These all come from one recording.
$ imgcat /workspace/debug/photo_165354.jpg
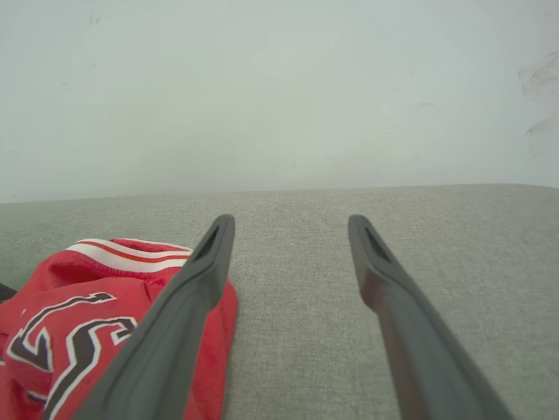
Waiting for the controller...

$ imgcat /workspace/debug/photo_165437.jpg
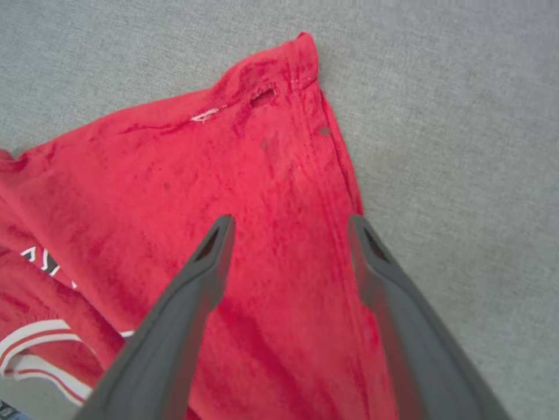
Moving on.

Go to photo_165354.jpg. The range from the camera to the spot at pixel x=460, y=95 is 18 inches.
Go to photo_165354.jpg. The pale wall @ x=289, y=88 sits 19 inches from the camera.
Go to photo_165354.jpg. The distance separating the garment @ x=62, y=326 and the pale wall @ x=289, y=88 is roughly 18 inches.
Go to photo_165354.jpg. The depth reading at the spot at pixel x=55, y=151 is 23 inches.
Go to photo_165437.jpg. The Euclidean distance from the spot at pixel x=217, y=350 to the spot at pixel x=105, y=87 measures 8 inches.
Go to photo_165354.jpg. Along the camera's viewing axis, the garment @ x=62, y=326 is 5 inches out.
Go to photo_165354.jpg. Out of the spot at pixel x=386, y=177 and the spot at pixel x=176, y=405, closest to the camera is the spot at pixel x=176, y=405.
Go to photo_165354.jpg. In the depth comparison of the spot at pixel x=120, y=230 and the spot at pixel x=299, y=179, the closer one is the spot at pixel x=120, y=230.
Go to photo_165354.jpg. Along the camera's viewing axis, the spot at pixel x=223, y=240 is 4 inches out.
